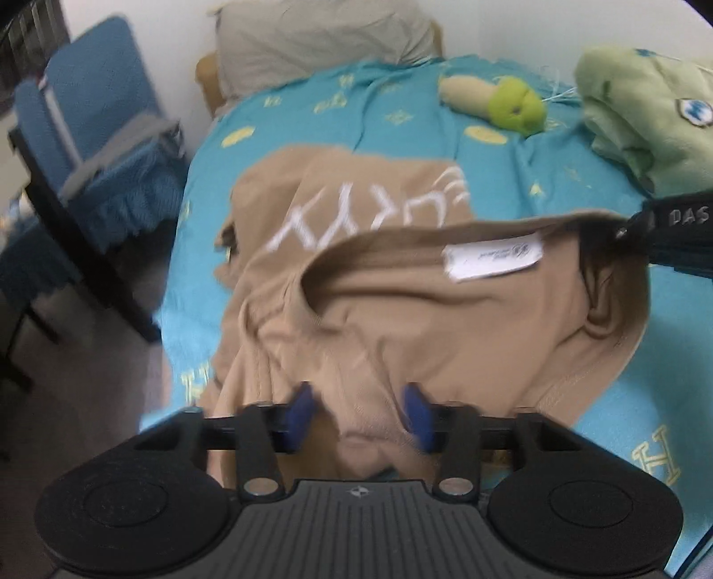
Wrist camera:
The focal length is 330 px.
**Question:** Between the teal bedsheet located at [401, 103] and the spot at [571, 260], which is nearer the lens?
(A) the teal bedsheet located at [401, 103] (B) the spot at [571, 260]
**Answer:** B

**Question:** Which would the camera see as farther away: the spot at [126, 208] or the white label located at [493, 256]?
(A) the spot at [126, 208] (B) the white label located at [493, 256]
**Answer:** A

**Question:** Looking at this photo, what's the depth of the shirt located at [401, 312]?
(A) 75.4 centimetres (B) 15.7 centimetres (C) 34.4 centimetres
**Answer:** B

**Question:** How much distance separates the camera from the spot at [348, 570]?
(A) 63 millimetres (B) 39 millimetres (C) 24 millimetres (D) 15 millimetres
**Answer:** B

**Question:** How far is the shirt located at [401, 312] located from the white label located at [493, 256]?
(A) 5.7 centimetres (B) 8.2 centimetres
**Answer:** A

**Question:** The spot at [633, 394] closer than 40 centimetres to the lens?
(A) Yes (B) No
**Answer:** A

